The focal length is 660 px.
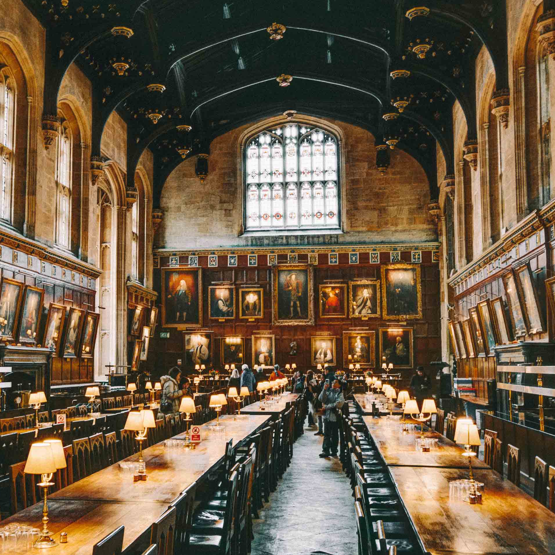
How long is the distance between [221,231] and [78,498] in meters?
21.0

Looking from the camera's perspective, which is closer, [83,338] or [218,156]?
[83,338]

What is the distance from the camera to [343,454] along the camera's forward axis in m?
11.2

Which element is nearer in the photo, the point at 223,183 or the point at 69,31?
the point at 69,31

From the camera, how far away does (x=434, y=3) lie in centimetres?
1409

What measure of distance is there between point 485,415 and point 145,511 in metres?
7.99

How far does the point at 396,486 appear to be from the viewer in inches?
202

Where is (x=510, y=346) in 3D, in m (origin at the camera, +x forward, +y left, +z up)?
(11.37, -3.99, -1.19)

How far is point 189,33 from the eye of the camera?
60.0 feet

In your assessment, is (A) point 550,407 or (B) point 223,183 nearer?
(A) point 550,407

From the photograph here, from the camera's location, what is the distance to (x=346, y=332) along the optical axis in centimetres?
2433

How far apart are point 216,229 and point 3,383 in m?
15.0

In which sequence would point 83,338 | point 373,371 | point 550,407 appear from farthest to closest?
point 373,371 > point 83,338 > point 550,407

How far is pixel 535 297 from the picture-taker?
11545 millimetres

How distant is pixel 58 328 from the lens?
16.0 m

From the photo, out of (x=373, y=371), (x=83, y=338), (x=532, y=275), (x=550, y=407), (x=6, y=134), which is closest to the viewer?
(x=550, y=407)

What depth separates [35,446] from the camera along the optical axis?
392 cm

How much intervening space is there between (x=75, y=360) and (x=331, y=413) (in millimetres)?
7916

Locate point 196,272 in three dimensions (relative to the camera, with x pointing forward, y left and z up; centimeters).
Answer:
(2525, 306, 19)

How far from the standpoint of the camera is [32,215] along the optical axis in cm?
1457

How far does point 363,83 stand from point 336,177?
4666 mm

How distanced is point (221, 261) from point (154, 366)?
464cm

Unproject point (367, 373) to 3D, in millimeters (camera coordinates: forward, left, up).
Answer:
(22870, -3089, -3319)
